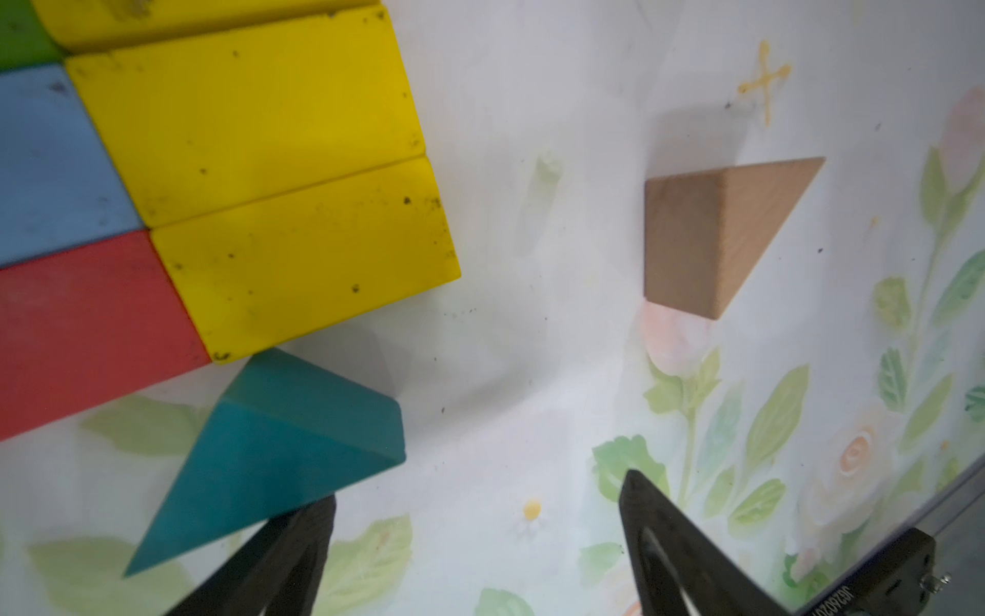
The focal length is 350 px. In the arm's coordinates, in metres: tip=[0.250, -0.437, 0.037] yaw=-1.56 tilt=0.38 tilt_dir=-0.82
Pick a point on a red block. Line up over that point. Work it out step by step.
Red block: at (97, 330)
Going straight down, the gripper lands at: (461, 439)
Error right in the picture ≈ -0.080 m
Error up in the picture ≈ 0.048 m
Picture right, in the arm's axes = (cos(yaw), sin(yaw)) = (cos(-1.56), sin(-1.56)) = (0.011, -1.000)
Picture up, in the arm's axes = (-sin(yaw), cos(yaw)) = (1.000, 0.011)
Move = error right * picture right + error up * picture up = -0.080 * (0.011, -1.000) + 0.048 * (1.000, 0.011) = (0.047, 0.081) m
Target = tip + move = (0.250, -0.437) + (0.047, 0.081) = (0.297, -0.356) m
Length of the move = sqrt(0.047^2 + 0.081^2) = 0.094 m
Lined up before the move (within 0.02 m)? 0.094 >= 0.02, so no
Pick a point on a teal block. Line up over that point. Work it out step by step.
Teal block: at (302, 432)
Going straight down, the gripper lands at: (461, 439)
Error right in the picture ≈ -0.041 m
Error up in the picture ≈ 0.027 m
Picture right, in the arm's axes = (cos(yaw), sin(yaw)) = (cos(-1.56), sin(-1.56)) = (0.011, -1.000)
Picture up, in the arm's axes = (-sin(yaw), cos(yaw)) = (1.000, 0.011)
Move = error right * picture right + error up * picture up = -0.041 * (0.011, -1.000) + 0.027 * (1.000, 0.011) = (0.027, 0.041) m
Target = tip + move = (0.250, -0.437) + (0.027, 0.041) = (0.277, -0.396) m
Length of the move = sqrt(0.027^2 + 0.041^2) = 0.049 m
Lined up before the move (within 0.02 m)? 0.049 >= 0.02, so no
